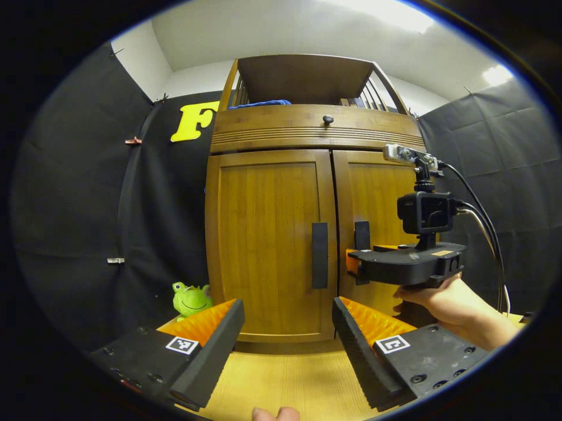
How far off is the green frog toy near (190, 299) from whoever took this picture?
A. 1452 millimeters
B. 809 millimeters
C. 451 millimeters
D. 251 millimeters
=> C
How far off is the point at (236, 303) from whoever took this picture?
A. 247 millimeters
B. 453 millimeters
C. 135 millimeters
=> C
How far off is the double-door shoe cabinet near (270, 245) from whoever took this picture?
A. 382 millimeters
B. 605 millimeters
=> A
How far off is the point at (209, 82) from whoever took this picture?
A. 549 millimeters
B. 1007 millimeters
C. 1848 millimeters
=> B
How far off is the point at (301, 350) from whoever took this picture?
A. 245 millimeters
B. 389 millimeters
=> B
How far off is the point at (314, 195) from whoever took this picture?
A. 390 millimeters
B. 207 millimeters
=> A
